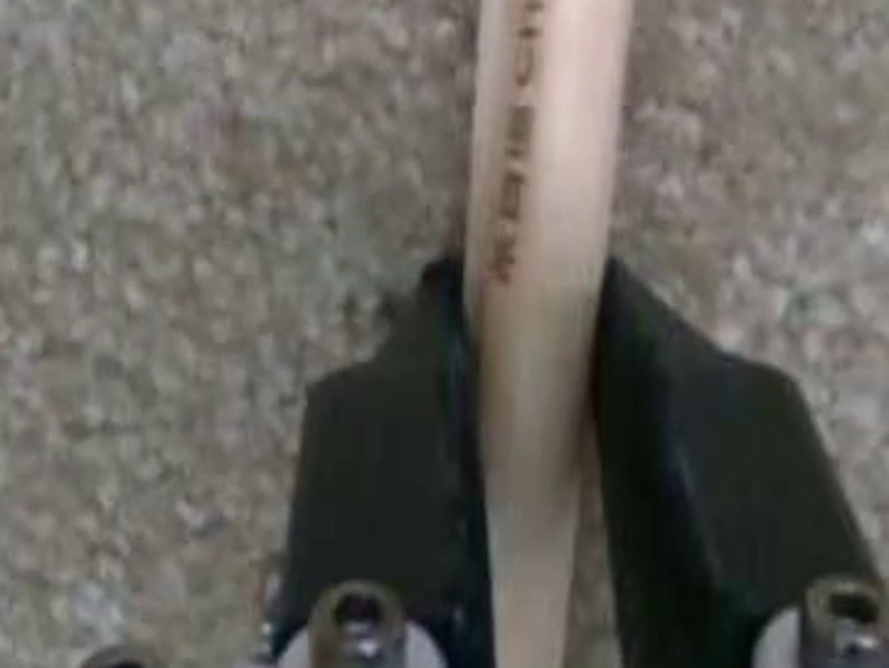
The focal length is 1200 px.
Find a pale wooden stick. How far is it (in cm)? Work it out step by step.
Position in the image: (550, 43)
Opposite edges: (462, 295), (597, 310)
Size in the image = √((597 - 462)² + (310 - 295)²) = 136 px
Real size ≈ 1.3 cm
Depth = focal length × real size / size in the image = 1200 × 1.3 / 136 = 11.5 cm
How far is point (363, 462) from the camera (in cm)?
9.8
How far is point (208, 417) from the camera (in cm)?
12.8
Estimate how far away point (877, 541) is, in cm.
12.7
